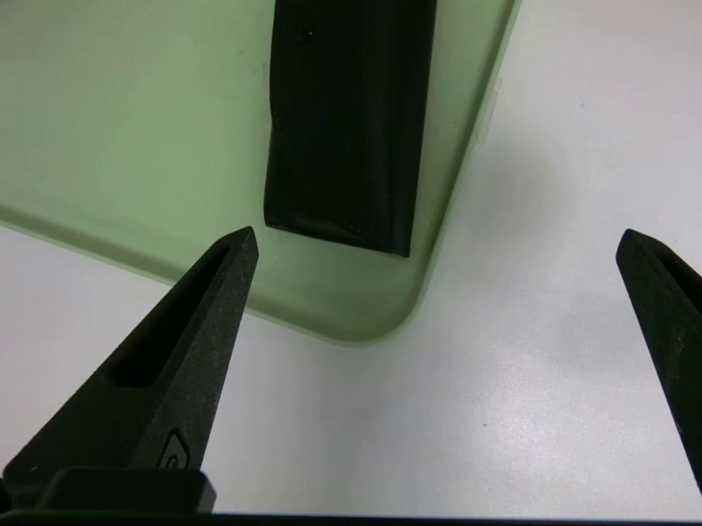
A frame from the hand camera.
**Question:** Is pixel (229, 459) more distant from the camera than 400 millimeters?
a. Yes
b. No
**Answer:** b

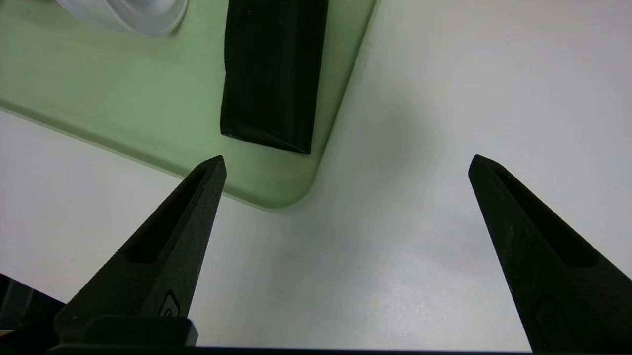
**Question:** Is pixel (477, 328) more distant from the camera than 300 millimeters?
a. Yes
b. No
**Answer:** b

